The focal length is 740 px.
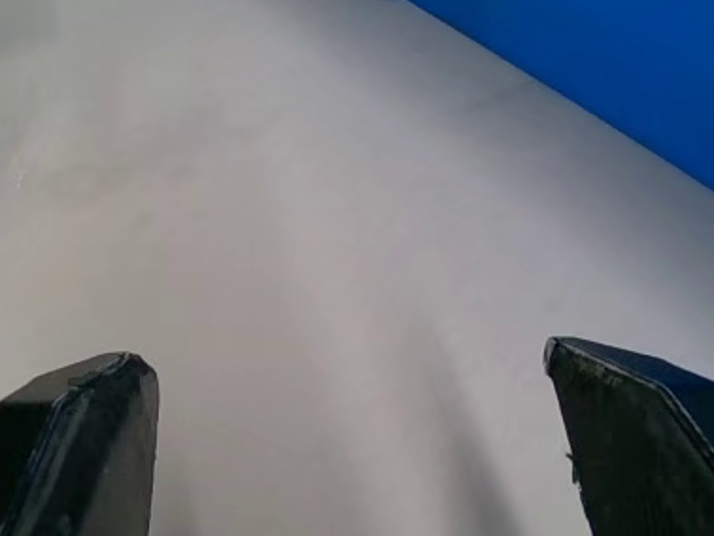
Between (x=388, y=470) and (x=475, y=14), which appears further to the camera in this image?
(x=475, y=14)

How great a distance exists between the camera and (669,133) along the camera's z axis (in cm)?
18.6

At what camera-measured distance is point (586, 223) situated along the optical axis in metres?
0.187

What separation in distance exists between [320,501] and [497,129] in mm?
112

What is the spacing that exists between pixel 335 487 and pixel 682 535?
0.336 ft

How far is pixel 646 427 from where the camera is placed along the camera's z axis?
7.5 cm

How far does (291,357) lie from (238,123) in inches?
3.33

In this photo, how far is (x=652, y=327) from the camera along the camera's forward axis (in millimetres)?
168

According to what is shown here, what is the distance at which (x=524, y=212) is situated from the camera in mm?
192

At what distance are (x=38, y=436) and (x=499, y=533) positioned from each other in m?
0.109

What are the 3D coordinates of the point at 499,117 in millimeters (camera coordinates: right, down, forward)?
(39, -41, 211)

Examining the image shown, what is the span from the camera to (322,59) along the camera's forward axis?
0.779 ft

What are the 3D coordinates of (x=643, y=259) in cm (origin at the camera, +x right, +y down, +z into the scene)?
(6.7, -0.2, 17.8)

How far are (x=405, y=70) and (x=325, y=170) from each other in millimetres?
42

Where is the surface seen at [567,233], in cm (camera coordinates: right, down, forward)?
(5.1, -0.8, 18.6)

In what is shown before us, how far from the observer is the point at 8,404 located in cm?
6.9

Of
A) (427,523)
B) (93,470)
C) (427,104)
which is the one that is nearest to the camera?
(93,470)

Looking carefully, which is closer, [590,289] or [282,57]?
[590,289]

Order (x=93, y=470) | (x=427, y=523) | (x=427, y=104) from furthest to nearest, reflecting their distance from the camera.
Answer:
(x=427, y=104) → (x=427, y=523) → (x=93, y=470)

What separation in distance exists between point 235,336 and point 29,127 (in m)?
0.121

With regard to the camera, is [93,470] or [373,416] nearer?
[93,470]

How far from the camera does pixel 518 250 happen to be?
0.612 ft

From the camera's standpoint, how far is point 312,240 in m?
0.201
